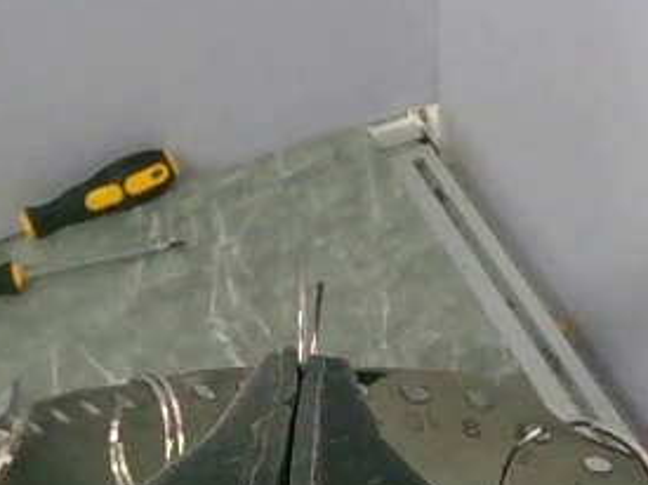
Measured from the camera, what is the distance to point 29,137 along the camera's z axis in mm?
617

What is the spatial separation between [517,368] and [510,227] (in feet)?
0.428

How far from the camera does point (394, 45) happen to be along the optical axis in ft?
2.220

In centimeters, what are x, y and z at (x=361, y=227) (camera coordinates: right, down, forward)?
(2.4, -1.0, 64.4)

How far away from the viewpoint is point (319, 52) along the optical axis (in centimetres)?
65.7

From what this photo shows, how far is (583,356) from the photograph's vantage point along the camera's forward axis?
619 mm

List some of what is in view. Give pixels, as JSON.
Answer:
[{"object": "oval keyring", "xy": [118, 450]}, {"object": "thin metal wire ring", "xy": [314, 314]}]

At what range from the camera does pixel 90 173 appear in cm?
65.5

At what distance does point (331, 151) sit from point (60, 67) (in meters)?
0.189

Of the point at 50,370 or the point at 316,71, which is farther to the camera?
the point at 316,71

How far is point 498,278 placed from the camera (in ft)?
2.031

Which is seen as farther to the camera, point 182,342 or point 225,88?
point 225,88

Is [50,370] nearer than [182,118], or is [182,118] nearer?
[50,370]

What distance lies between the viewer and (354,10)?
2.107 ft

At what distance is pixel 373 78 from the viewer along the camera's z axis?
2.264ft

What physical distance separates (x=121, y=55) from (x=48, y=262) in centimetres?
13.6

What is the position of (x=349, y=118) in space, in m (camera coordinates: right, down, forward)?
(0.018, -0.086, 0.709)

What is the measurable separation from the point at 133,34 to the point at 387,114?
20.1 cm
